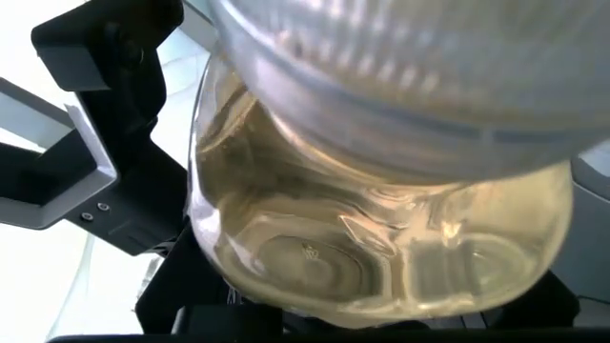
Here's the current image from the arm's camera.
Seen from the camera, the spot at pixel 120,218 lies at a depth of 227mm.
The camera depth at the spot at pixel 146,240 is 243mm.
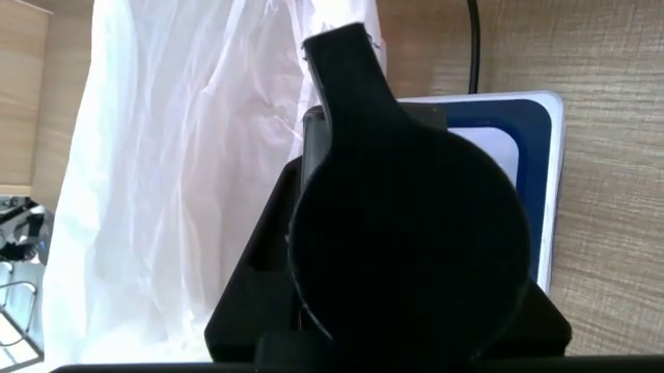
Seen from the camera, the white plastic shopping bag at 177,175 lies at a depth of 311mm.
The camera depth at the spot at pixel 205,61 is 284mm.
